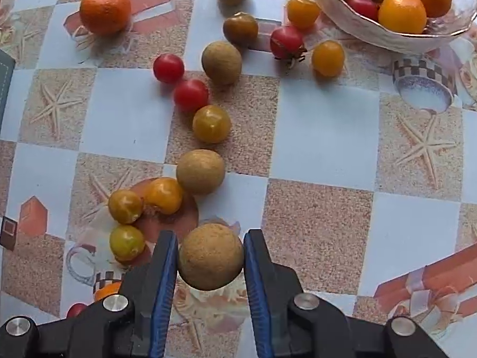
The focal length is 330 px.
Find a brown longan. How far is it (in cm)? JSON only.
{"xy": [210, 256], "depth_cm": 11.1}
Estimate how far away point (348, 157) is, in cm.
18.5
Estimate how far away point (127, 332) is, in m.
0.07
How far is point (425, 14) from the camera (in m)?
0.16
